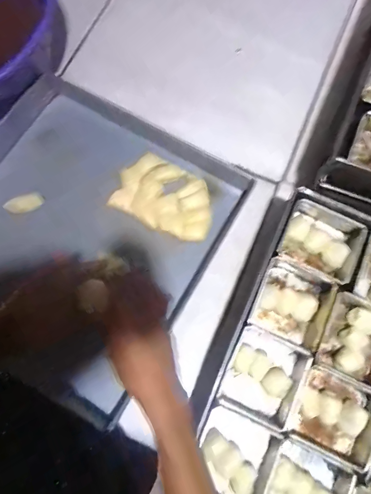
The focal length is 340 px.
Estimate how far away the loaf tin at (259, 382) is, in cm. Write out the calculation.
Edges: (279, 338), (248, 409)
Actual span ≈ 10.8 cm
Apparent span = √((279 - 248)² + (409 - 338)²) = 77 px
Distance from the camera = focal length · actual span / apparent span = 340 · 10.8 / 77 = 47.7 cm
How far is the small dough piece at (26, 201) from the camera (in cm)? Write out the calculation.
Edges: (4, 208), (44, 198)
Actual span ≈ 7.6 cm
Apparent span = √((44 - 4)² + (208 - 198)²) = 41 px
Distance from the camera = focal length · actual span / apparent span = 340 · 7.6 / 41 = 63.0 cm
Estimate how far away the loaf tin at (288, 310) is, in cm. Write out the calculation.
Edges: (259, 289), (327, 320)
Actual span ≈ 11.0 cm
Apparent span = √((327 - 259)² + (320 - 289)²) = 75 px
Distance from the camera = focal length · actual span / apparent span = 340 · 11.0 / 75 = 49.9 cm
